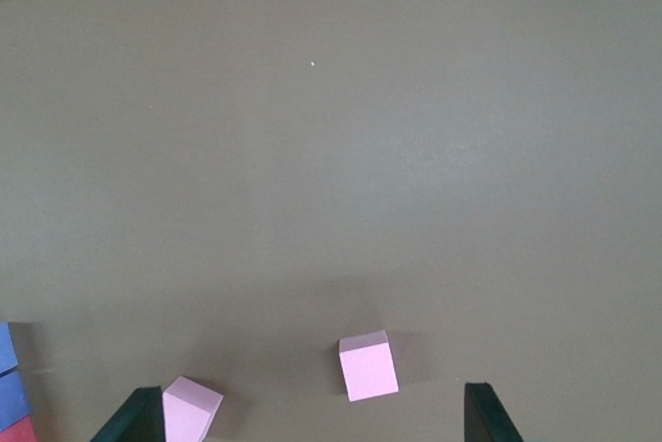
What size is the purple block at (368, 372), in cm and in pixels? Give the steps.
Actual size: about 7.3 cm
Edge pixels: (361, 336), (374, 396)
Size in the image = sqrt((374 - 361)^2 + (396 - 336)^2) = 61 px
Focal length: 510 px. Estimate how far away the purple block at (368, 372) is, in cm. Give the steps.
Depth = focal length * actual size / size in the image = 510 * 7.3 / 61 = 61.0 cm
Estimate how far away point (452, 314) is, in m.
0.664
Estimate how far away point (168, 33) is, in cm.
67.2
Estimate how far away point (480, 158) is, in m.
0.664
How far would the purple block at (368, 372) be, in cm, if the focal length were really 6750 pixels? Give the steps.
Depth = focal length * actual size / size in the image = 6750 * 7.3 / 61 = 807.8 cm
